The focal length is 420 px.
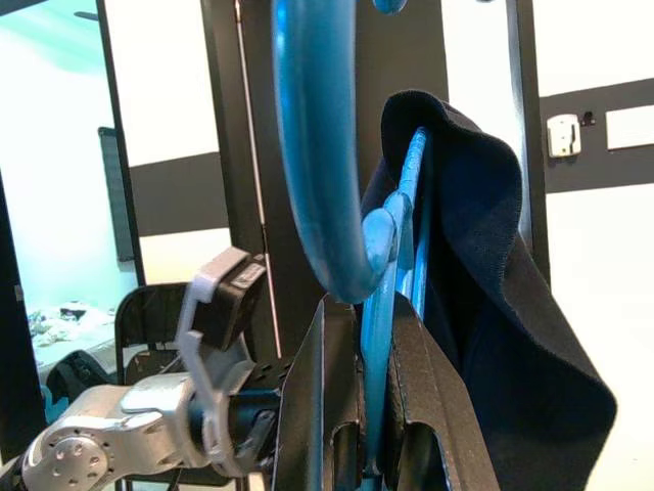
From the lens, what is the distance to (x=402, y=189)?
10.9 centimetres

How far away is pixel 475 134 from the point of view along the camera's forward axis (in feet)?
0.415

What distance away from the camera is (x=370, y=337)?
0.073 m

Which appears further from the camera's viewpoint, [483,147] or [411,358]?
[483,147]

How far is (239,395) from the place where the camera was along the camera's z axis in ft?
0.792

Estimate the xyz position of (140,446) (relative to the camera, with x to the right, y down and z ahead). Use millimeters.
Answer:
(-112, 126, 250)

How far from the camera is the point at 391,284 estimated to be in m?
0.078

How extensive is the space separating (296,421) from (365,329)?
1.9 cm

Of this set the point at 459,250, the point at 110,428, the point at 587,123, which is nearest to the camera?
the point at 459,250

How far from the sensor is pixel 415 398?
0.216 ft

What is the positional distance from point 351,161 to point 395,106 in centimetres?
8.3

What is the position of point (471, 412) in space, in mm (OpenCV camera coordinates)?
(24, 28, 67)

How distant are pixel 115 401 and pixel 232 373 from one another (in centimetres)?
9.4

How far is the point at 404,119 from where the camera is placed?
137mm

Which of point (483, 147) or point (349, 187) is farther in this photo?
point (483, 147)

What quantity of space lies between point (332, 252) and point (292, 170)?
14mm

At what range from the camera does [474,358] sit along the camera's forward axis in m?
0.135

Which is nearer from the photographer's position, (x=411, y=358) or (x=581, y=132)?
(x=411, y=358)

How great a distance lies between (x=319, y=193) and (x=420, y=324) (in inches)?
1.42

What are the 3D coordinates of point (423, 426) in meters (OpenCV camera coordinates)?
(0.015, 0.028, 0.063)

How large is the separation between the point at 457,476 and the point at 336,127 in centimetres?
5.1

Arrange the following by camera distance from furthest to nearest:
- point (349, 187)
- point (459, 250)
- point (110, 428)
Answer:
point (110, 428) > point (459, 250) > point (349, 187)

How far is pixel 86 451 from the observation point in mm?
261
